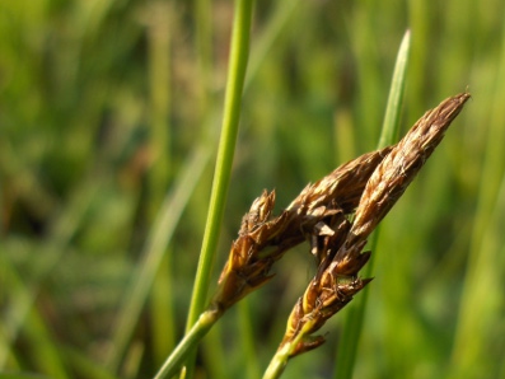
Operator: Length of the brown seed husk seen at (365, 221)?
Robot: 0.9 inches
